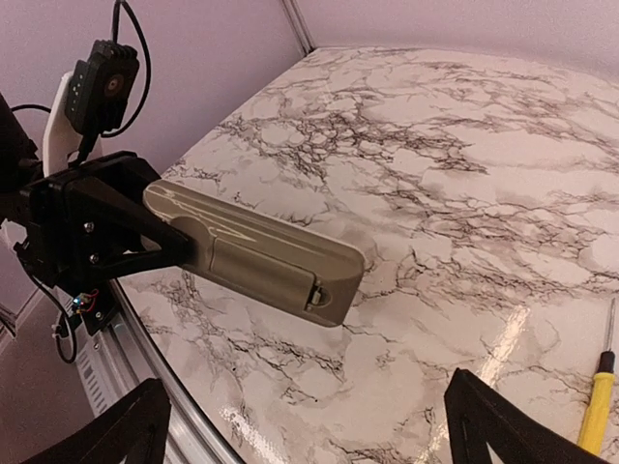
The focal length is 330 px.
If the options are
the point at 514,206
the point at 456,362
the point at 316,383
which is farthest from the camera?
the point at 514,206

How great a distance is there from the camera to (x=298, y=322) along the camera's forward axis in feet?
1.021

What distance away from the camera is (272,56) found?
2.630 ft

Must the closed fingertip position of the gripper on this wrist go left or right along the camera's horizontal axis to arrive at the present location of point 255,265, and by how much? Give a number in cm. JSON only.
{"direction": "left", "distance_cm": 2.6}

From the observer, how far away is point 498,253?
0.898 ft

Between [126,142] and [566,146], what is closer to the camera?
[566,146]

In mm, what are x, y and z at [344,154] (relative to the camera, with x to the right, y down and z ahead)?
(59, -104, 450)

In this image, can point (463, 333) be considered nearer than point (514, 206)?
Yes

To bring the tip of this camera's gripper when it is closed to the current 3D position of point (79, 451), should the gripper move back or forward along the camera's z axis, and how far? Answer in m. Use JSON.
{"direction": "back", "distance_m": 0.043}

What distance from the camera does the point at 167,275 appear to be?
1.396 feet

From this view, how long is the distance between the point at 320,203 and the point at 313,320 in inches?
9.58

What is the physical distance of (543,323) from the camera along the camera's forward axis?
0.715 feet

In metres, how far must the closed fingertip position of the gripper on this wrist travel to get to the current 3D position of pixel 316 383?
0.189

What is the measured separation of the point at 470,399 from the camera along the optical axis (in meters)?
0.078

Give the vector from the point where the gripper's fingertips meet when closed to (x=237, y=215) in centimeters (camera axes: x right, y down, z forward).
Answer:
(-3.6, -5.9, 7.8)

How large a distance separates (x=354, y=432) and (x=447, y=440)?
0.073 meters

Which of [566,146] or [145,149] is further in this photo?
[145,149]

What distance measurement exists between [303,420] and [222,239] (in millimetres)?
177

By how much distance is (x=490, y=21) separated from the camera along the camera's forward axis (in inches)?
18.36

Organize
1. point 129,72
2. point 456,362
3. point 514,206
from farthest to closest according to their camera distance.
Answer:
1. point 514,206
2. point 456,362
3. point 129,72

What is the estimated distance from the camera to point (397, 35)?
2.104 feet

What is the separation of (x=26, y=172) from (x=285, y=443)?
29.4 cm

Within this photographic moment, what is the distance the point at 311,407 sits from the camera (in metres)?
0.252

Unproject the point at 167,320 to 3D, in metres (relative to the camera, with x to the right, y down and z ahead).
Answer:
(-0.163, 0.110, 0.373)

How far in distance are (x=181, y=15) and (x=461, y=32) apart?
0.594 metres

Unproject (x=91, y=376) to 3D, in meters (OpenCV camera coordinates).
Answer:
(-0.284, 0.198, 0.358)

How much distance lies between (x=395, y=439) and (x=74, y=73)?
323 mm
